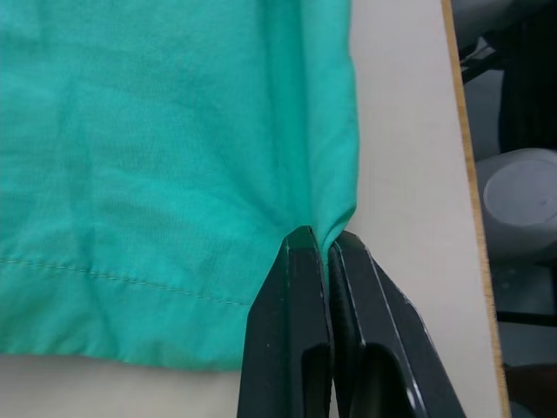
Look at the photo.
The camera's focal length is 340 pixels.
What's the as-the-crow-flies distance from the surface at (416, 88) to the shorts seen at (175, 157)? Answer: Approximately 3.9 in.
What's the as-the-crow-flies distance from the surface at (207, 69) to the surface at (218, 319)? Answer: Approximately 3.0 in.
What's the as-the-crow-flies distance from the surface at (260, 205) to the surface at (57, 320)? Answer: Approximately 2.4 in.
What's the as-the-crow-flies distance from the surface at (175, 313) to the surface at (339, 316)? Answer: Approximately 1.9 in.
I'm trying to tell which is farther from the camera, the surface at (416, 88) or the shorts seen at (175, 157). Answer: The surface at (416, 88).
